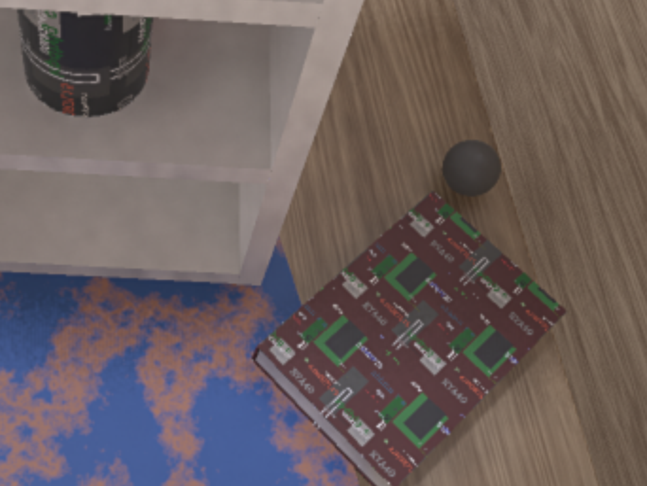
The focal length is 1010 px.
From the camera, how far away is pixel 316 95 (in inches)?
20.09

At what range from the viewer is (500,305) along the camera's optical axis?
2.393 ft

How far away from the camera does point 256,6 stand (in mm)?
444

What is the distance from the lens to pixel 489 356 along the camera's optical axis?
71.1 cm

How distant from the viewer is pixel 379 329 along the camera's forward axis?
2.307 feet

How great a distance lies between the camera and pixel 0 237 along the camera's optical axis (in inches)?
27.07

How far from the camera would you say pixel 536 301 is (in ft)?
2.415

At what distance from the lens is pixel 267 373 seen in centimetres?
70.3

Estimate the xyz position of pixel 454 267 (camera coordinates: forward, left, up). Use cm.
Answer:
(73.5, -9.1, -1.7)

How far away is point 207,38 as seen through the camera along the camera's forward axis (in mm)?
609
